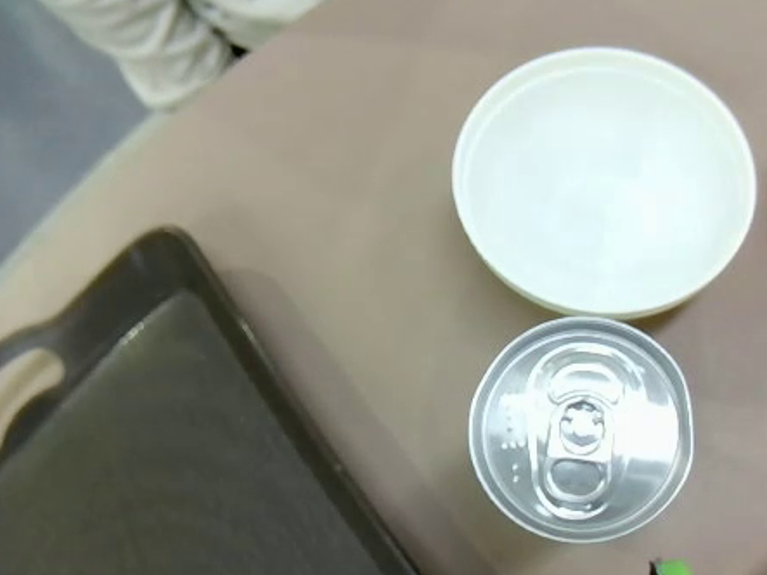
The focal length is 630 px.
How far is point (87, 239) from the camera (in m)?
0.310
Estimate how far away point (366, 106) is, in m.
0.296
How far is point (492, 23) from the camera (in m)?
0.296
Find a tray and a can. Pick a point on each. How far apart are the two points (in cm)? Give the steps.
Tray: pixel (96, 563), depth ≈ 26.2 cm
Can: pixel (580, 428), depth ≈ 13.3 cm
Difference across the image ≈ 21.8 cm
Depth difference = 26.2 - 13.3 = 12.9 cm
Distance = √(difference across the image² + depth difference²) = √(21.8² + 12.9²) = 25.3 cm
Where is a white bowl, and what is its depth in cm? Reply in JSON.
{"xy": [605, 174], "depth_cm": 21.6}
